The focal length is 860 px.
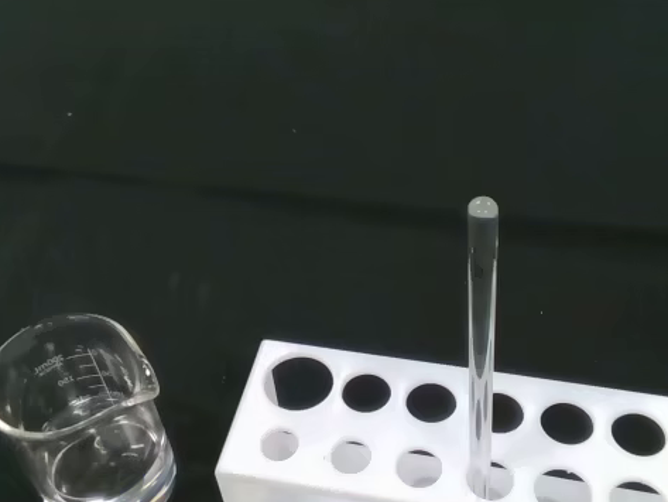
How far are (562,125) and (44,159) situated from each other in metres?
0.38

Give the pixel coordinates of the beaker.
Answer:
(79, 426)

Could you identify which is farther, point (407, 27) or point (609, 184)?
point (407, 27)

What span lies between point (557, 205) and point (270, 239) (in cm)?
19.3

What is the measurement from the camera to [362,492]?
0.34 m

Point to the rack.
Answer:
[317,497]

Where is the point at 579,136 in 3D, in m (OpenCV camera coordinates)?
(0.178, -0.083, 0.625)

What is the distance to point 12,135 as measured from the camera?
670mm

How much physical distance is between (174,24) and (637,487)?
552mm

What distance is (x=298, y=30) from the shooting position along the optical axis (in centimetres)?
74.9

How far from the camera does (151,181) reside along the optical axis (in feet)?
2.04

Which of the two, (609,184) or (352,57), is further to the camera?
(352,57)

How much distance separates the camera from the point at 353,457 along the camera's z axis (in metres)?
0.36

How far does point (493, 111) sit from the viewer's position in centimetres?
65.3

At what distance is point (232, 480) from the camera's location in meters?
0.35

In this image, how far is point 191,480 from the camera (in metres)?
0.45

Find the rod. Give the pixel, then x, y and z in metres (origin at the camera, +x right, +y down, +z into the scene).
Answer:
(482, 341), at (0.045, 0.027, 0.260)

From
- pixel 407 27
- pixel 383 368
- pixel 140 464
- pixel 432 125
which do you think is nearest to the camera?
pixel 383 368

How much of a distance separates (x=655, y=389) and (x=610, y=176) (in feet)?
0.58

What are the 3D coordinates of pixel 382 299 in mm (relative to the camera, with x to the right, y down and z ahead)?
(30, 30, 529)
